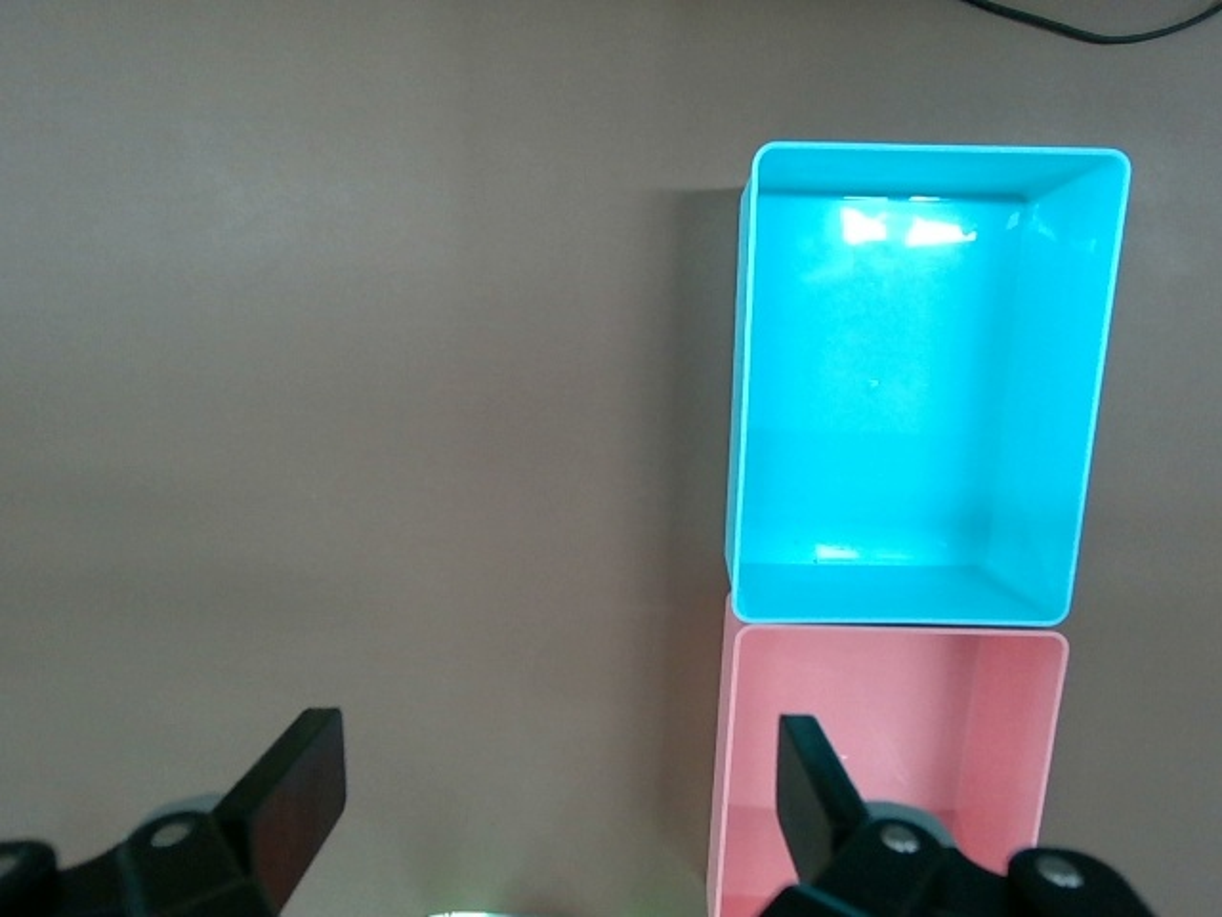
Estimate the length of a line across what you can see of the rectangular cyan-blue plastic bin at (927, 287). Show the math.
Physical size ≈ 32.2 cm
Edges: (916, 621), (937, 148)
Size in the image = √((937 - 916)² + (621 - 148)²) = 473 px
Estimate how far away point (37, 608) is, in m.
0.623
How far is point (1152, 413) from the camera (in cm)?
59.0
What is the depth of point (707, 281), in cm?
57.4
